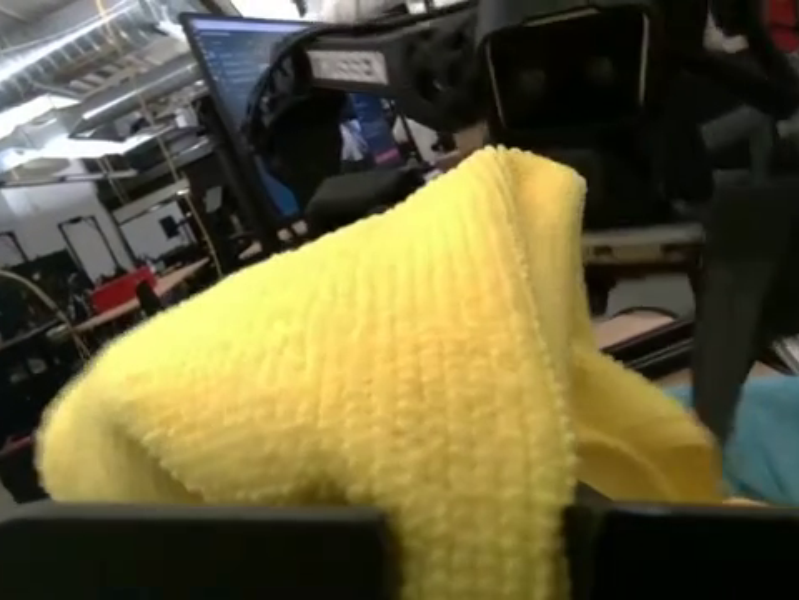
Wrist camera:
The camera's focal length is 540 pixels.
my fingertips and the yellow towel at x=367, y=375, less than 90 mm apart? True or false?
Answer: True
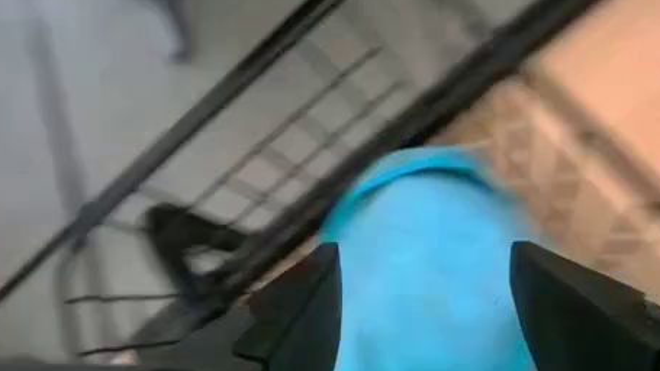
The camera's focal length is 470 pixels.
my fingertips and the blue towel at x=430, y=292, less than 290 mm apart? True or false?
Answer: True
